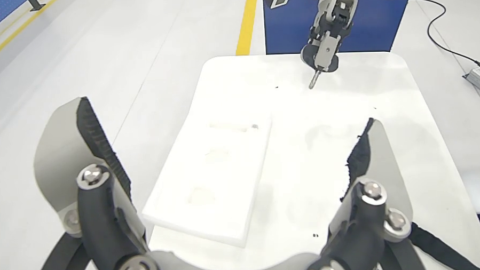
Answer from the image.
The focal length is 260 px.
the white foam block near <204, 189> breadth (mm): 202
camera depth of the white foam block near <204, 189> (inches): 20
